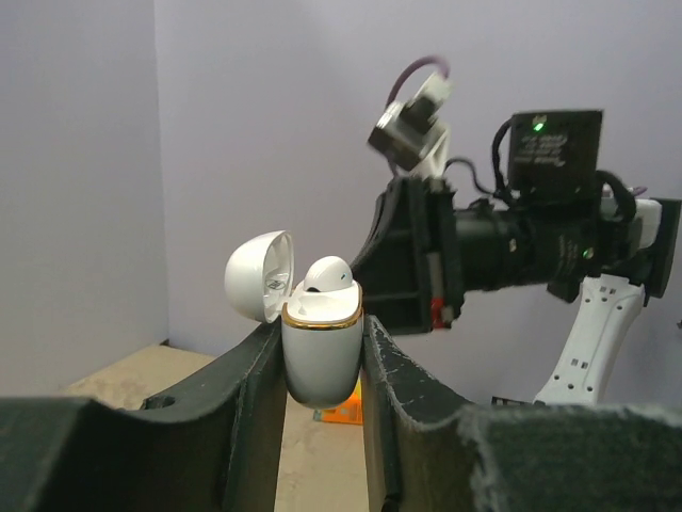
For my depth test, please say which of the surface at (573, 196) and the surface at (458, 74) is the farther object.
surface at (458, 74)
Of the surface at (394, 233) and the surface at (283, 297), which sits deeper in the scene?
surface at (394, 233)
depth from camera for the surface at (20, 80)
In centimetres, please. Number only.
61.8
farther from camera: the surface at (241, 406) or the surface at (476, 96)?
surface at (476, 96)
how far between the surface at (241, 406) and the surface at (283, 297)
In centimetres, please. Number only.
5.0
